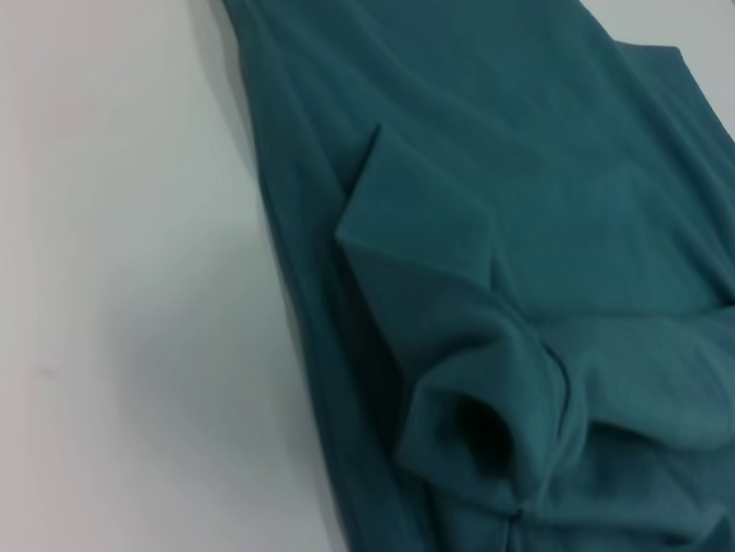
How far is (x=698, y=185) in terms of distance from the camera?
46.6 cm

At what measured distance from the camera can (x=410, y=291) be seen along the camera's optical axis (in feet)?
0.715

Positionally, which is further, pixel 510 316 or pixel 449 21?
pixel 449 21

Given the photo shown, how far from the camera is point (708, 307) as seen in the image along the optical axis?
42.0 centimetres

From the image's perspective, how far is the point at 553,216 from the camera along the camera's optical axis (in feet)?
1.216

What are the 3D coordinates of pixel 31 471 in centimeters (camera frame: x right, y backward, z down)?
(-7.4, -17.2, 4.3)

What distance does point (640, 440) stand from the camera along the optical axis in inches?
11.26

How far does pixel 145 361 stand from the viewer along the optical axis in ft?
0.665

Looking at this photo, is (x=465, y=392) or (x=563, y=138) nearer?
(x=465, y=392)

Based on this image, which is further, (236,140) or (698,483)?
(698,483)

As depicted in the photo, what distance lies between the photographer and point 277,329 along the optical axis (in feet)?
0.770

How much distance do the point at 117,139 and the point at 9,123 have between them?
1.22 inches

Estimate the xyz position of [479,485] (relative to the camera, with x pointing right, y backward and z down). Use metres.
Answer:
(0.031, -0.212, 0.057)

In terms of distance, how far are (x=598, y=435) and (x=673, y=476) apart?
0.145 ft

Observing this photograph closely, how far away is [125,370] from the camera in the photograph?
0.198 meters

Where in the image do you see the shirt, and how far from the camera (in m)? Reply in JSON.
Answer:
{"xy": [496, 408], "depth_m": 0.177}

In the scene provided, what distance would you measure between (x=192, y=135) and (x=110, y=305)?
0.075 m

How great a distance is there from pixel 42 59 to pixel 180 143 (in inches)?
1.82
